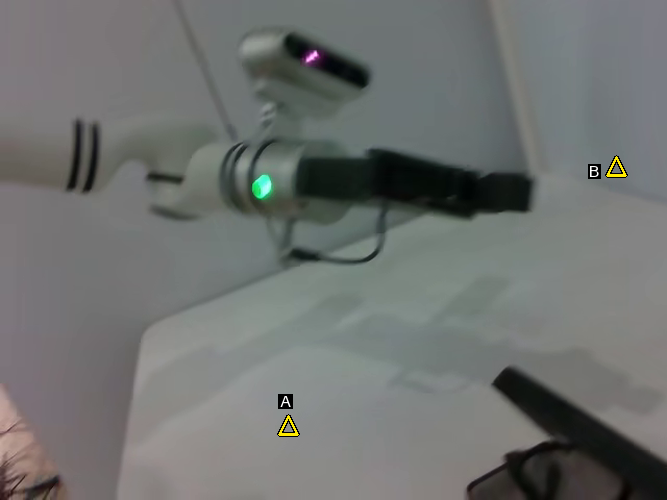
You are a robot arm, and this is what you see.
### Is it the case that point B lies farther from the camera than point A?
Yes

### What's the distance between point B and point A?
48.0 centimetres

